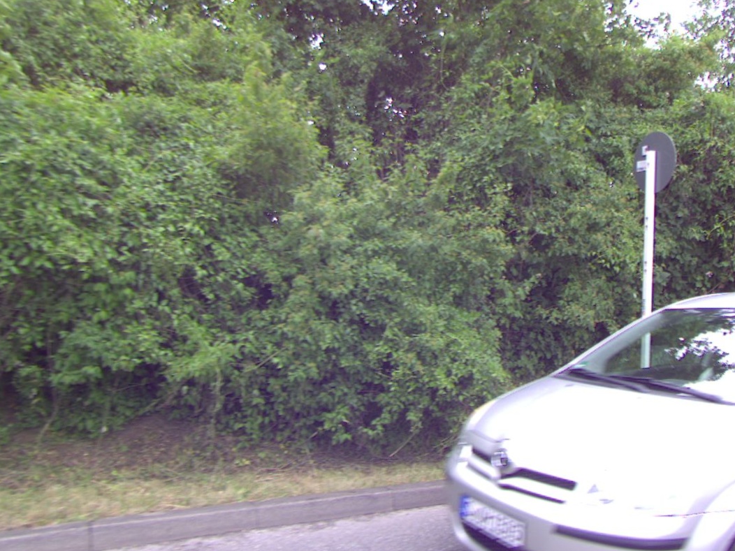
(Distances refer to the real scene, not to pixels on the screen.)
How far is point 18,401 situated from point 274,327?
2248 mm

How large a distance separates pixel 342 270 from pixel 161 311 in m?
1.68

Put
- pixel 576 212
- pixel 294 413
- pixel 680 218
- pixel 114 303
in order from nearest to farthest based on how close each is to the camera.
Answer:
pixel 114 303 → pixel 294 413 → pixel 576 212 → pixel 680 218

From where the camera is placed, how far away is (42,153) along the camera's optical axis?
512 cm

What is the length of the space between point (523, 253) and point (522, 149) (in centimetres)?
122

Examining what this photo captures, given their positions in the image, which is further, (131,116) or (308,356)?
(131,116)

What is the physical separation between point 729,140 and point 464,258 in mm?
4126

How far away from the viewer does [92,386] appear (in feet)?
19.1

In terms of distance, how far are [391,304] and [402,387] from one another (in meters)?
0.72

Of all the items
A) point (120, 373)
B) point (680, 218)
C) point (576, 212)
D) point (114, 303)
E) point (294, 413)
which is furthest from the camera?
point (680, 218)

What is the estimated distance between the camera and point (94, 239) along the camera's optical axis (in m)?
5.32

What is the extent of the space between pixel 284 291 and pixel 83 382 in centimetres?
186

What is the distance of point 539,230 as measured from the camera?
28.5ft

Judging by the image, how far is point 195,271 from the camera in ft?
19.6

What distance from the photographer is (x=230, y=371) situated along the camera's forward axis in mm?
5941

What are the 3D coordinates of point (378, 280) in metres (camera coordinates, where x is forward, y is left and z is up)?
(6.03, -0.10, -0.04)

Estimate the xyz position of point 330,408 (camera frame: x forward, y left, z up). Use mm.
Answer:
(5989, 326, -1117)

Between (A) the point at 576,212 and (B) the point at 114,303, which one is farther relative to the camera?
(A) the point at 576,212

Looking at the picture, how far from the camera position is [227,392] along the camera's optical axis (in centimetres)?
664

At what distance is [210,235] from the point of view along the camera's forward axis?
20.1 feet

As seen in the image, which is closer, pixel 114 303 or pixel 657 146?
pixel 114 303

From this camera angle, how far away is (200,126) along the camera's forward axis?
675cm

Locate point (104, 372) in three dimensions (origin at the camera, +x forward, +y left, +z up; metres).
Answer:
(5.95, 2.27, -0.81)
